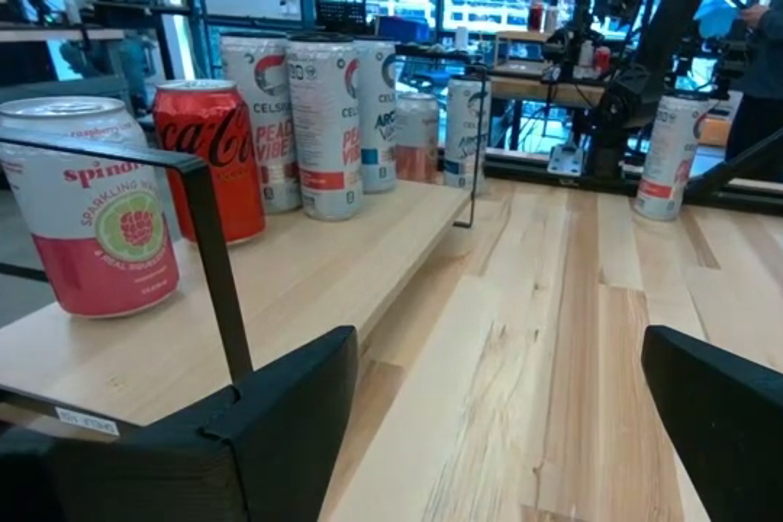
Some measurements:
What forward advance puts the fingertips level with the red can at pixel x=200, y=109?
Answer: 10.1 inches
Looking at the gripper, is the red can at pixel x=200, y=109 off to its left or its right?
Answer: left
